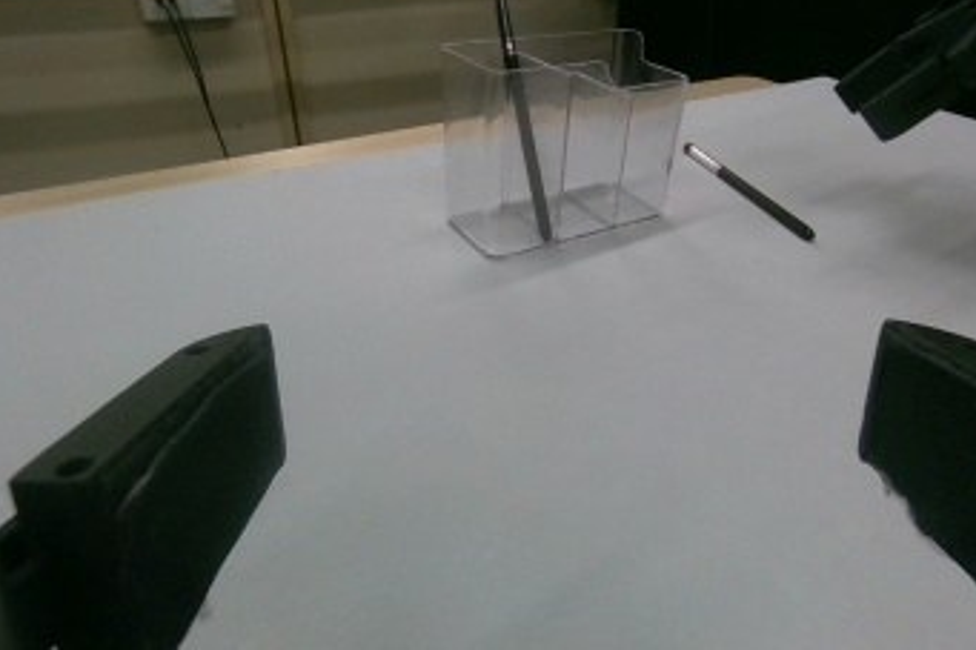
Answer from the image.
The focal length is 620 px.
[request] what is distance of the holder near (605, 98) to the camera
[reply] ~31.8 centimeters
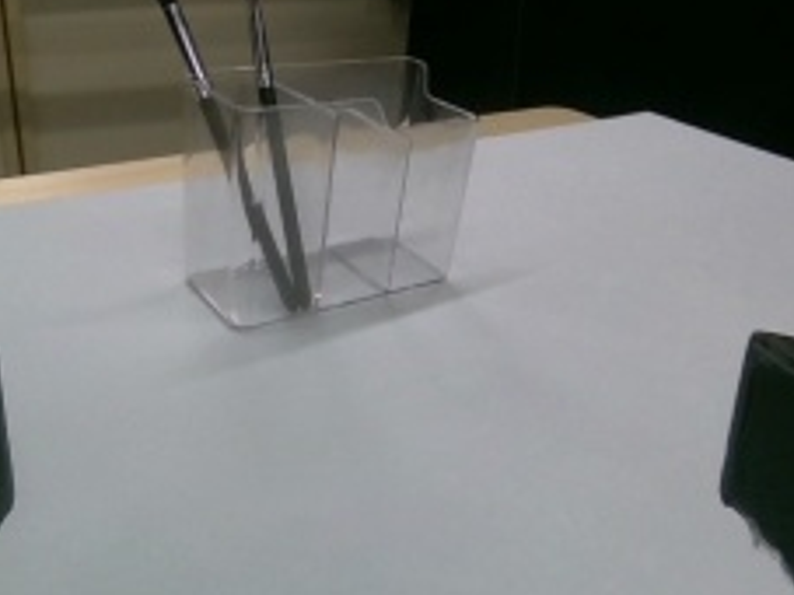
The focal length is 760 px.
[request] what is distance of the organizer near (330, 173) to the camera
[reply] ~31.9 centimeters
